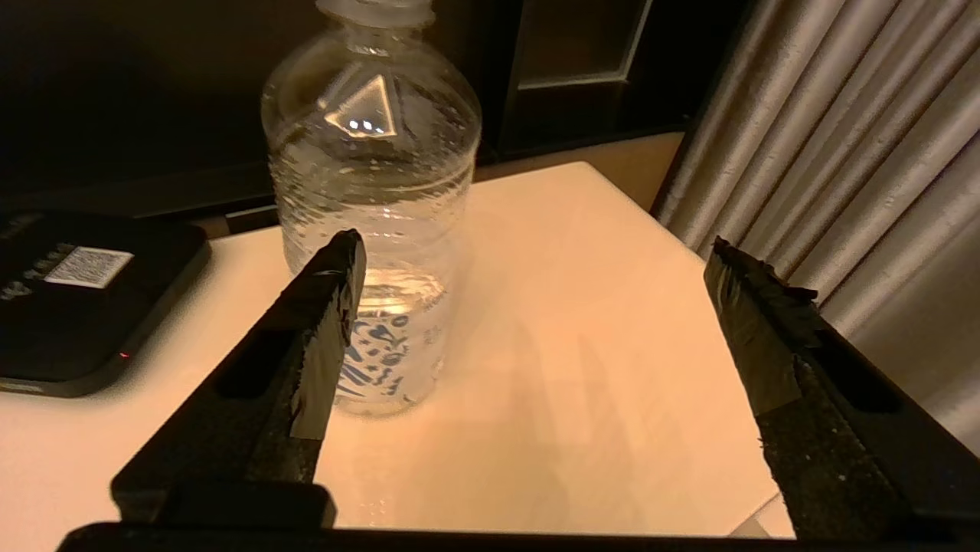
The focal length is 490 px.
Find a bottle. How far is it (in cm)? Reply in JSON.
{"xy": [375, 191], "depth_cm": 14.5}
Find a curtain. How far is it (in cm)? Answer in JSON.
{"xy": [841, 138], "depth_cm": 57.1}
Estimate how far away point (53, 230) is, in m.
0.251
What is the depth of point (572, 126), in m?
0.645
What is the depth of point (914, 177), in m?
0.494
